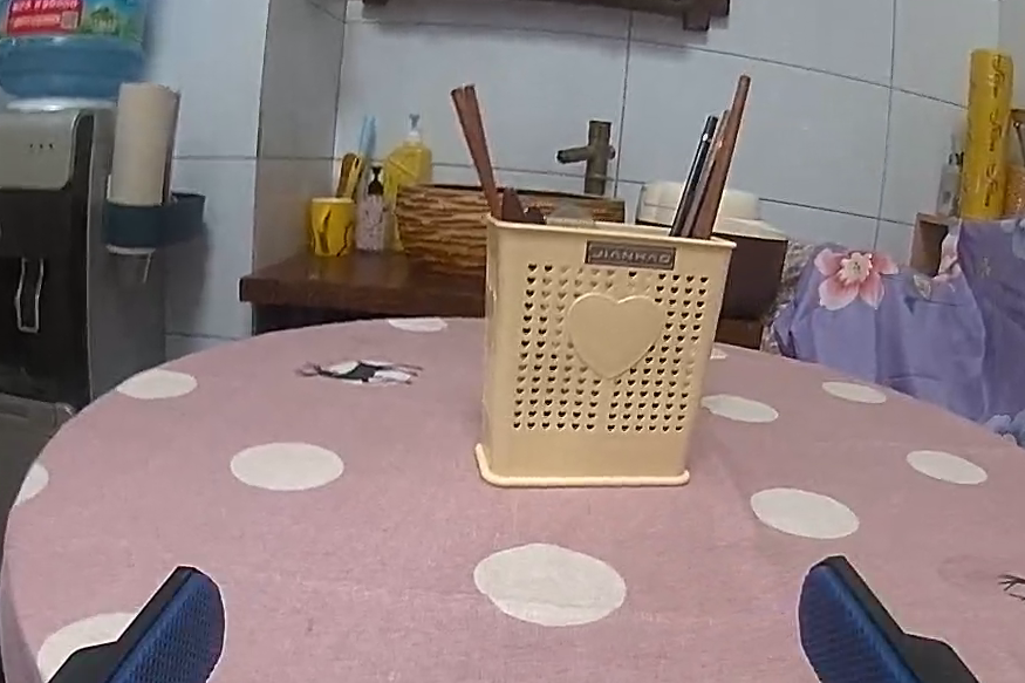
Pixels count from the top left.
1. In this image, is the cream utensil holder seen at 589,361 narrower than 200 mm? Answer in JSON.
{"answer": true}
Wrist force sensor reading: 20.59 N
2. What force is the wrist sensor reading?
The wrist sensor is reading a force of 20.59 N.
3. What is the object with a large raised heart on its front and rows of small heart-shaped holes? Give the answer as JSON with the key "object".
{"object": "utensil holder"}
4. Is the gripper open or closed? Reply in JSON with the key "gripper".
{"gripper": "open"}
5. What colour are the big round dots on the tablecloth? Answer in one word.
White
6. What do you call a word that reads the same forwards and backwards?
A palindrome
